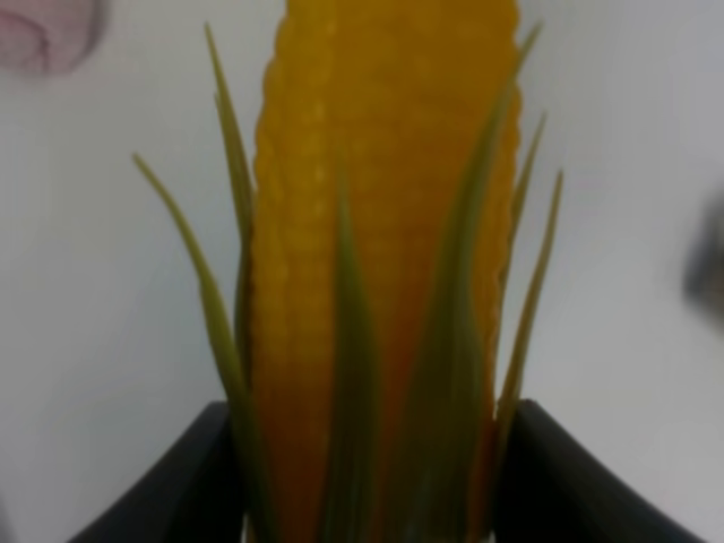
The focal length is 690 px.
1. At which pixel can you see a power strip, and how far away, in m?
Not visible.
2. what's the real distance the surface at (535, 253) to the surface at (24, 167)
Roughly 0.318 meters.
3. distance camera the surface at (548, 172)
Roughly 0.402 meters.
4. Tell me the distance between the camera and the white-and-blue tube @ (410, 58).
No white-and-blue tube visible.
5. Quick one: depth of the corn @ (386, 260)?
Roughly 0.083 meters.
